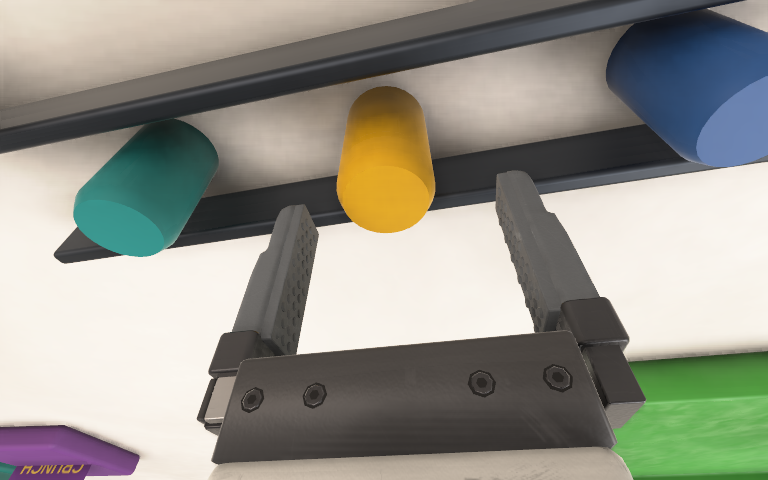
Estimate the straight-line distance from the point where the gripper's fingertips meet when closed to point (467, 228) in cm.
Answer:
11.4

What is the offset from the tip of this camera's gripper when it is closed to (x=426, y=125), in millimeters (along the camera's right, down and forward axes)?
(16, -46, 49)

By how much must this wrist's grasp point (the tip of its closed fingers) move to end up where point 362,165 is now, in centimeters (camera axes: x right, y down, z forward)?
(-1.4, -1.4, -0.4)

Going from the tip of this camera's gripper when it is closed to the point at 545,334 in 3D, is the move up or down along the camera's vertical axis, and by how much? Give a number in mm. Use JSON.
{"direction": "down", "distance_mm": 31}

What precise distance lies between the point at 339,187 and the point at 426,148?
0.040 meters

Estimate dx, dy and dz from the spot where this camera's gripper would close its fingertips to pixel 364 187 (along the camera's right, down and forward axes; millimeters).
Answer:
(-14, -7, 1)

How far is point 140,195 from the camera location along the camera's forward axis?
0.463ft

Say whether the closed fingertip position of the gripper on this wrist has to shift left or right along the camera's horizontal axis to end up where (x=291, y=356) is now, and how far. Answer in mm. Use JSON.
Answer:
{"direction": "left", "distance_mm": 26}

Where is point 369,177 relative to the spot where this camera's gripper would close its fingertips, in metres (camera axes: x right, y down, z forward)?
(-0.012, -0.010, -0.003)

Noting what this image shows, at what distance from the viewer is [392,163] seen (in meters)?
0.124

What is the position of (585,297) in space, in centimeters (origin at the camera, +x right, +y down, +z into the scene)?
(4.7, 1.3, 8.0)

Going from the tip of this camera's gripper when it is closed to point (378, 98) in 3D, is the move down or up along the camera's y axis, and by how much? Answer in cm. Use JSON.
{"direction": "up", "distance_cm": 5.1}

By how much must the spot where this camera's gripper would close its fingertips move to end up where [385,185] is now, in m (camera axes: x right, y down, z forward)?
(-0.006, -0.008, 0.000)

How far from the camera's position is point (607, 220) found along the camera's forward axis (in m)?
0.226

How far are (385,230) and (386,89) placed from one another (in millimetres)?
68

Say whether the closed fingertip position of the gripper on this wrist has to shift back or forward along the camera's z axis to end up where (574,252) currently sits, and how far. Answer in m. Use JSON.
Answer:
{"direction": "back", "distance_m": 0.040}

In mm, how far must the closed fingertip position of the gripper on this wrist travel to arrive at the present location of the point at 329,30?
84

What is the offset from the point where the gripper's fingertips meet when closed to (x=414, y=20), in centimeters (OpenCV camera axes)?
(0.6, -7.3, 0.6)

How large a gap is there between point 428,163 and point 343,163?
3.3 cm

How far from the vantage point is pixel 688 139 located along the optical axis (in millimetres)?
118
